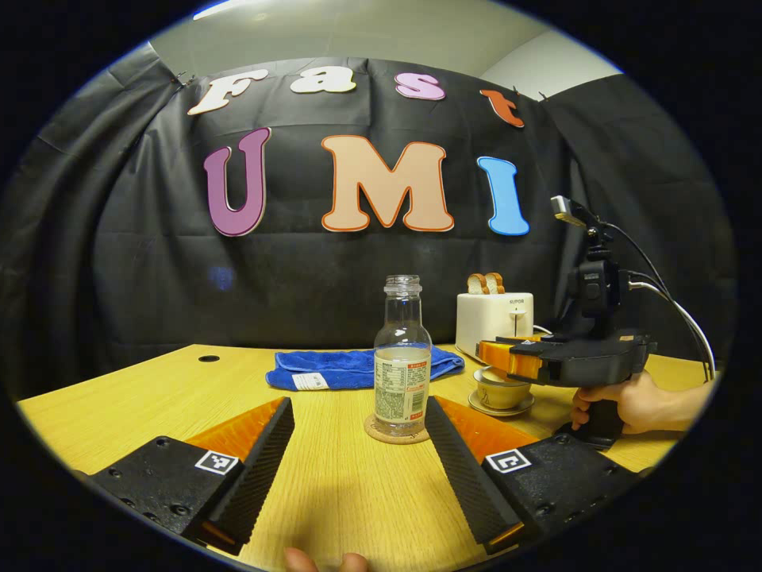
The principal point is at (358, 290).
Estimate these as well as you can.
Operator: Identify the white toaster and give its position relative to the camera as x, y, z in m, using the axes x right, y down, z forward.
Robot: (0.259, 0.054, 0.427)
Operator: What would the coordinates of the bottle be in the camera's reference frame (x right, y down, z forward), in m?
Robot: (0.043, 0.059, 0.231)
